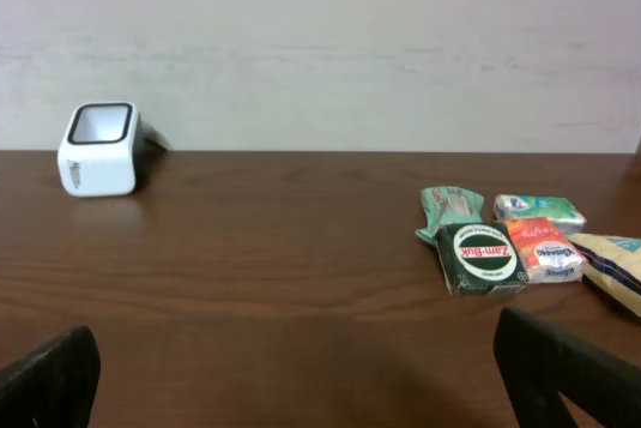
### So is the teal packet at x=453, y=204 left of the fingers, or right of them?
right

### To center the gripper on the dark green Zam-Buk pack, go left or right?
right

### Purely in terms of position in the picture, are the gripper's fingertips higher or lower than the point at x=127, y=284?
lower

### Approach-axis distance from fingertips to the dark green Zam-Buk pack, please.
0.214 metres

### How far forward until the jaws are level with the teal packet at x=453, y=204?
0.311 metres

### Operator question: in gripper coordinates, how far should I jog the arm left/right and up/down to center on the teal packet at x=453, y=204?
right: 0.177 metres, down: 0.095 metres

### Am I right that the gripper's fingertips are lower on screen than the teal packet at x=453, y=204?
yes

